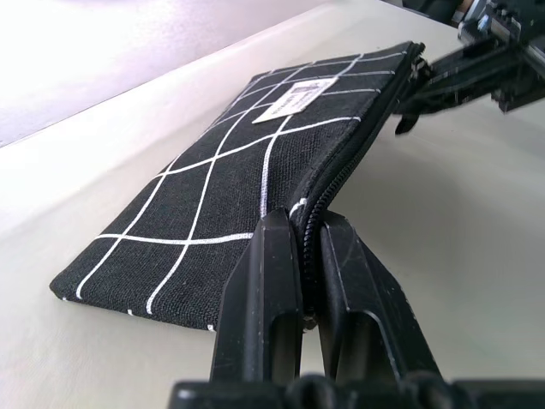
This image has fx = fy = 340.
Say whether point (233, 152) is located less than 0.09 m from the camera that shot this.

Nope

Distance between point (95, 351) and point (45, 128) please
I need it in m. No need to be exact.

Approximately 0.14 m

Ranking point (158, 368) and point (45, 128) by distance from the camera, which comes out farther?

Point (45, 128)

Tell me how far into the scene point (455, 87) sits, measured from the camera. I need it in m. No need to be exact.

Approximately 0.20 m

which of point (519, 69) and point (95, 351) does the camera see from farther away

Point (519, 69)

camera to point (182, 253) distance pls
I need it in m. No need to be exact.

Approximately 0.14 m

